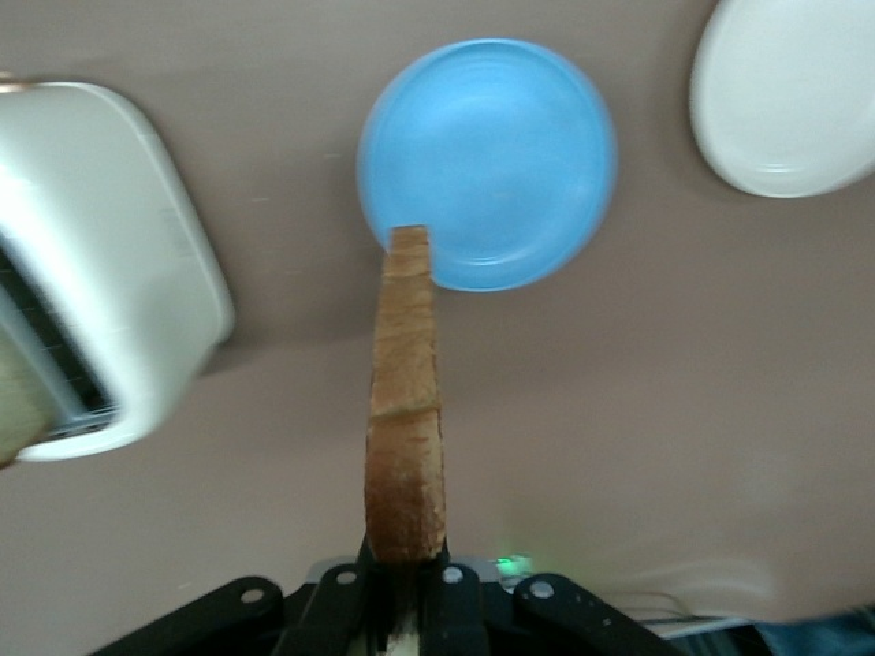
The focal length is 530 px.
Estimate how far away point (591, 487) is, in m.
0.63
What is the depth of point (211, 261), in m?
0.46
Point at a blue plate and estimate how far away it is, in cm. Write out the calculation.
Location: (487, 146)
Edge pixels: (487, 40), (487, 290)
Size in pixels = 290 − 40 = 250 px
True size ≈ 19.8 cm
Distance = focal length × true size ÷ size in pixels = 530 × 19.8 ÷ 250 = 42.0 cm
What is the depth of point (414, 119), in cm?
41.4
